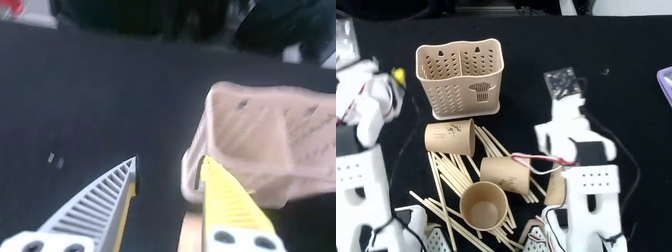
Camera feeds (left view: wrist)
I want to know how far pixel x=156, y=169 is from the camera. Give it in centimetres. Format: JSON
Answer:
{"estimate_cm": 32.5}
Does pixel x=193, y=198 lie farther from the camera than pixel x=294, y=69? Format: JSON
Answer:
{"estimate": false}
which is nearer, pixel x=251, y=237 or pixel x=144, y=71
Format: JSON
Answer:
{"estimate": "pixel x=251, y=237"}
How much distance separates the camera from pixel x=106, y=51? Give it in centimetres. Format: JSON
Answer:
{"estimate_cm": 42.6}
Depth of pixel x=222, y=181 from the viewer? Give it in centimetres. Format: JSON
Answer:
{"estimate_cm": 10.5}
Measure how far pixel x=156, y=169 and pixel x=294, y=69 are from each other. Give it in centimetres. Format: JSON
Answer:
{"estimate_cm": 29.5}
